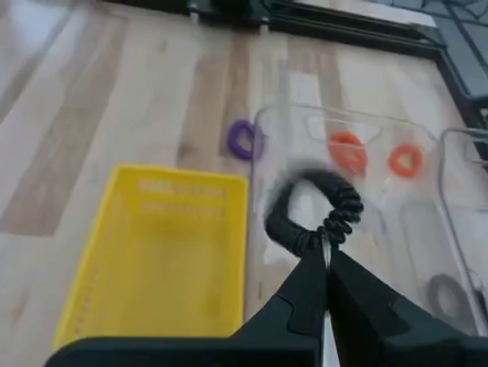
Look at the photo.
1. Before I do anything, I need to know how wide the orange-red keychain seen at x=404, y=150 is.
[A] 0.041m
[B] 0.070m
[A]
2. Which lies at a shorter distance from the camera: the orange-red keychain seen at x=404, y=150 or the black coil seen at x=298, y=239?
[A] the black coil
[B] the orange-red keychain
[A]
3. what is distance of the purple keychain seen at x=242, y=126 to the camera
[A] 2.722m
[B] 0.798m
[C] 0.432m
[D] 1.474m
[C]
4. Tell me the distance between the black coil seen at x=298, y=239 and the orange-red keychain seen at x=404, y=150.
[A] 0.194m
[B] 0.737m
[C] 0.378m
[C]
